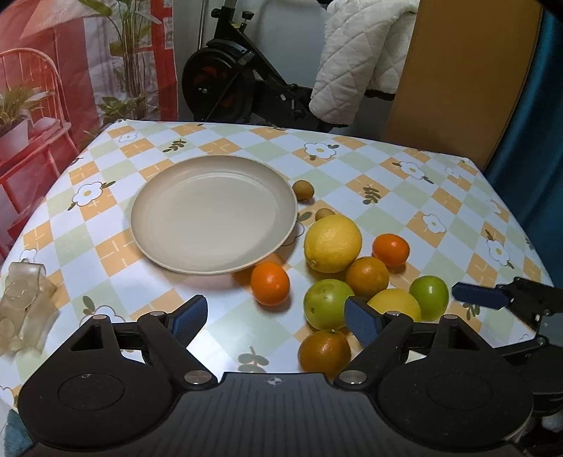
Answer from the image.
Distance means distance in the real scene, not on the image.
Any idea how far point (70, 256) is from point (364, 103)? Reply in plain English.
I'd say 48.2 in.
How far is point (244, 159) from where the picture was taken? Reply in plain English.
Roughly 13.8 in from the viewpoint.
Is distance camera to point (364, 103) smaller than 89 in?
yes
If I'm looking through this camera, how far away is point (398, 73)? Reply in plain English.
25.1 in.
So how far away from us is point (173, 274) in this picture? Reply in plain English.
It's roughly 10.1 in from the lens.
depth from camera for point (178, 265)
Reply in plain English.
Roughly 10.0 in from the viewpoint.
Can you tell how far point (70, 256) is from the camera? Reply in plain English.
Estimated at 9.9 in.
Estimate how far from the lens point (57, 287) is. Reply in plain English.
Approximately 8.8 in.
